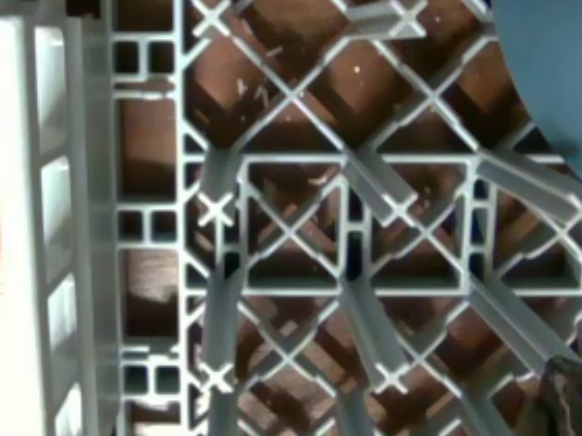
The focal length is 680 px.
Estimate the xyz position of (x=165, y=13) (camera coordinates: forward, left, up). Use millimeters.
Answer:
(259, 50, 81)

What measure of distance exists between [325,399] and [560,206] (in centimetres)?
14.7

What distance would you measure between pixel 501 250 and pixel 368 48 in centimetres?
9.9

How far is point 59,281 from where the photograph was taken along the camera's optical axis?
8.17 inches

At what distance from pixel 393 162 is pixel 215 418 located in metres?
0.124

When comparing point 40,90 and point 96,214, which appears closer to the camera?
point 40,90

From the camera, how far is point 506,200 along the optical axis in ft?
0.921

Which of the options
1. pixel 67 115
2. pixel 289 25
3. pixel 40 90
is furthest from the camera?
pixel 289 25

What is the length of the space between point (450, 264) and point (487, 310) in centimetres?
2.3

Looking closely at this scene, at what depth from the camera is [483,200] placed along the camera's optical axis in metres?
0.274

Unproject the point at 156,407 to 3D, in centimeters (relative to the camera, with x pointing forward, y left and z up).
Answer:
(30.2, 6.0, -8.4)

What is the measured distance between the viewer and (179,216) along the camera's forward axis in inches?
10.58

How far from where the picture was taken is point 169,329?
294 mm

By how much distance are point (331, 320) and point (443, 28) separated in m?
0.132

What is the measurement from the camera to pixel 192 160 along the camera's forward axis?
26.4 centimetres

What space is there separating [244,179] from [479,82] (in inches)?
3.97

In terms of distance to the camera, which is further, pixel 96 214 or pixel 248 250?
pixel 248 250

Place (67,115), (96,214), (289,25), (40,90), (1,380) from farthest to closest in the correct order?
1. (1,380)
2. (289,25)
3. (96,214)
4. (67,115)
5. (40,90)

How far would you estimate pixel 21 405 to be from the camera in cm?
19.6

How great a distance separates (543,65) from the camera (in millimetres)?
201

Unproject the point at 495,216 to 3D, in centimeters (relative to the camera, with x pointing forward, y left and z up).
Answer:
(28.0, -8.2, 0.1)

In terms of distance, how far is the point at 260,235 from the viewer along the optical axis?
27.8cm

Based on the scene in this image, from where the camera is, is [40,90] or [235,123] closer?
[40,90]
